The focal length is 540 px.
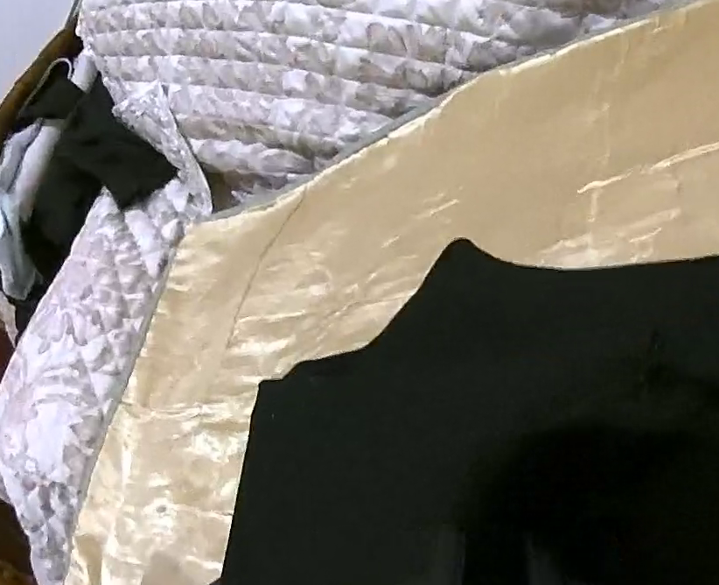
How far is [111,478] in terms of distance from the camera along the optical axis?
0.454 metres

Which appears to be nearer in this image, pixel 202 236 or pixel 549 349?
pixel 549 349

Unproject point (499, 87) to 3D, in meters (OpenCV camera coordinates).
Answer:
(0.087, -0.144, 0.343)

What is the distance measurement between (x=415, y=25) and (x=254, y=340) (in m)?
0.276

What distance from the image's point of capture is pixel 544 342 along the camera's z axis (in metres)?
0.150

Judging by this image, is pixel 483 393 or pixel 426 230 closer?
pixel 483 393

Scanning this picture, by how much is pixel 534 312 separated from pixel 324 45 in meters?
0.389

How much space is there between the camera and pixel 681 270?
5.13 inches

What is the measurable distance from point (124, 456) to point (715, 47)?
0.538 meters

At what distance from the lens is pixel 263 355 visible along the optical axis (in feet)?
1.218

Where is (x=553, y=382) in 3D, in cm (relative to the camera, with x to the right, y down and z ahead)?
(5.3, 2.4, 13.9)

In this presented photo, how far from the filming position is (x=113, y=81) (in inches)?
24.49

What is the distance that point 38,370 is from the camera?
0.502 meters

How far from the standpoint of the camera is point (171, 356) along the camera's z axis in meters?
0.499

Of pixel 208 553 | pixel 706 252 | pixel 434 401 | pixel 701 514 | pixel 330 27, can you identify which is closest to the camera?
pixel 701 514

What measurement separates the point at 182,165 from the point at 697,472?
2.052ft

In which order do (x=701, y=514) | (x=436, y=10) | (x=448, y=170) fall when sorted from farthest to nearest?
(x=436, y=10) > (x=448, y=170) > (x=701, y=514)

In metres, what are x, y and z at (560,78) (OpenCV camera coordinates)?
(0.112, -0.135, 0.294)

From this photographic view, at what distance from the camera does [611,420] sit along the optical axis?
0.386ft

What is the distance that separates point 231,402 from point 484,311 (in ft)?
0.785

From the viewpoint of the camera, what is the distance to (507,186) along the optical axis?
255 millimetres

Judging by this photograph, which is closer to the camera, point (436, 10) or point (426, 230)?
point (426, 230)

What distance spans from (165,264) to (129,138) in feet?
0.605
